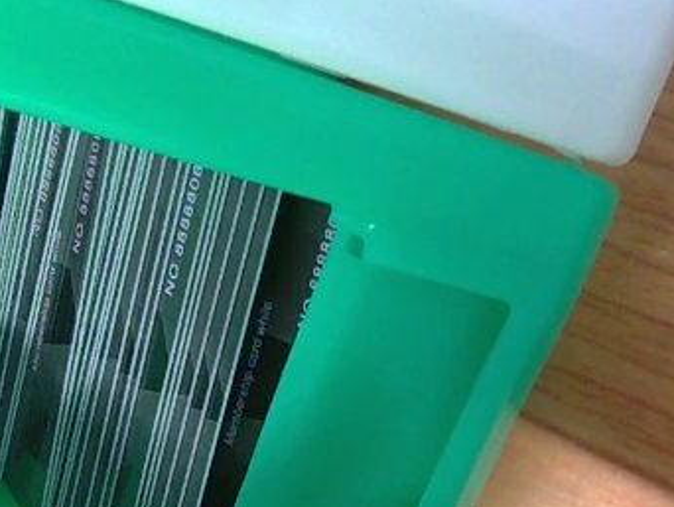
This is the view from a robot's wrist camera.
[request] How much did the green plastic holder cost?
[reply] Can't tell from the photo.
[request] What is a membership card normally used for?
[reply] It is used to show that someone belongs to a club, shop scheme or organisation.
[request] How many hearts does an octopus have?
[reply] Three hearts.
[request] Less than 7 centimeters between the lens and the dark cards at pixel (115, 334)?
[reply] no
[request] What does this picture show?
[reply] A close-up of a green plastic holder with a stack of dark printed cards in it, next to a whitish plastic object on a wood-grain surface.
